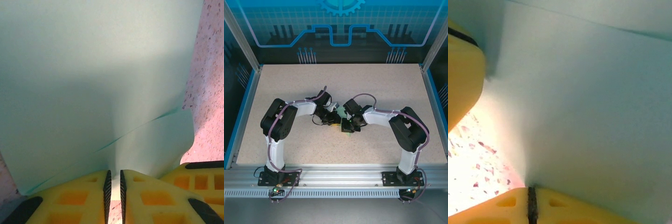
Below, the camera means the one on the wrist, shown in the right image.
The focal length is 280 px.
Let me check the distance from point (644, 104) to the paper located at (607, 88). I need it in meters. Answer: 0.010
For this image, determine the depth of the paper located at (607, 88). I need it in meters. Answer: 0.072
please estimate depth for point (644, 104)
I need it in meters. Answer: 0.071
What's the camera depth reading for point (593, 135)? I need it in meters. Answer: 0.079
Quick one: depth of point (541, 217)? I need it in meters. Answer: 0.071
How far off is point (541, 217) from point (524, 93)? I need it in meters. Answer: 0.033
